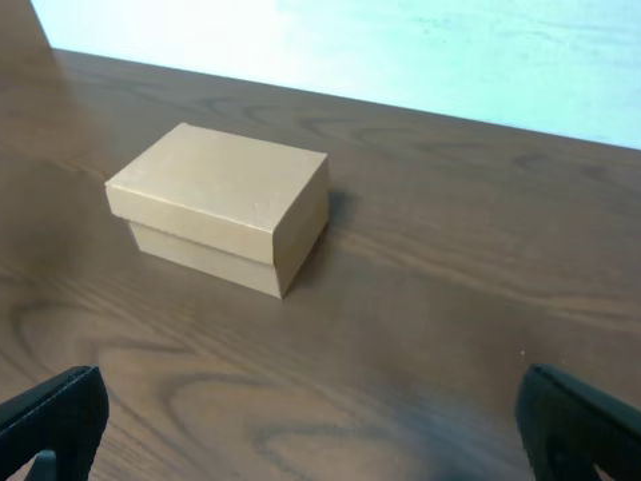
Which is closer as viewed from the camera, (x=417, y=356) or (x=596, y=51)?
(x=417, y=356)

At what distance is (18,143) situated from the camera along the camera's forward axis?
69.7 centimetres

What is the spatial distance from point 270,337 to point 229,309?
2.27 inches

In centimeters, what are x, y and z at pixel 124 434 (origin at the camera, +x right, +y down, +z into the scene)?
(-16.7, 16.6, 36.4)

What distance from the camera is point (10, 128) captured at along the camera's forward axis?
0.73 meters

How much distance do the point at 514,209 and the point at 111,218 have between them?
520mm

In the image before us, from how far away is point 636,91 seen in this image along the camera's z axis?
0.60 meters

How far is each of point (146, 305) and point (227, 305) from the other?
88mm

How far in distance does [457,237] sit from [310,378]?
0.25 m

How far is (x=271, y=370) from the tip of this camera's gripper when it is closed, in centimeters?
32.3

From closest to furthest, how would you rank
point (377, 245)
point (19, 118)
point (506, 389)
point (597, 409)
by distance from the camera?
1. point (597, 409)
2. point (506, 389)
3. point (377, 245)
4. point (19, 118)

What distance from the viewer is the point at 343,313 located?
446 millimetres

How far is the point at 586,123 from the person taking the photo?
25.40 inches

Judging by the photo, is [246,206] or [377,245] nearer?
[246,206]

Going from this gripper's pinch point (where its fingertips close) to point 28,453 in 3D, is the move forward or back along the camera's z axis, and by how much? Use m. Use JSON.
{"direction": "back", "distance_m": 0.021}

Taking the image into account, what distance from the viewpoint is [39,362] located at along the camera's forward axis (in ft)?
1.36

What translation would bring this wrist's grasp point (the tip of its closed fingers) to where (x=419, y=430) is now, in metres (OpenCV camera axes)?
(0.086, 0.124, 0.267)

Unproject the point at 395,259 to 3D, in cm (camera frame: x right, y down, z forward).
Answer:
(8.6, 2.2, 49.7)

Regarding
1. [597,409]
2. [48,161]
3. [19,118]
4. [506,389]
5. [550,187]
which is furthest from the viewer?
[19,118]

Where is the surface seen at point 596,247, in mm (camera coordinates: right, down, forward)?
(315, 8, 501)

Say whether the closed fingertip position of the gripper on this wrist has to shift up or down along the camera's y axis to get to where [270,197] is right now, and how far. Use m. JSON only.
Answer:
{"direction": "up", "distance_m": 0.077}

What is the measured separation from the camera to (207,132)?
20.14 inches

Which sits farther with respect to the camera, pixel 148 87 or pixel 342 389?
pixel 148 87

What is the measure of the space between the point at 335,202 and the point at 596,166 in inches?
14.52

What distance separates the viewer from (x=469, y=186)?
0.58m

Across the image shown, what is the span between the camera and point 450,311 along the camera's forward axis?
1.459 feet

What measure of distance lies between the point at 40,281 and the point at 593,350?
23.07 inches
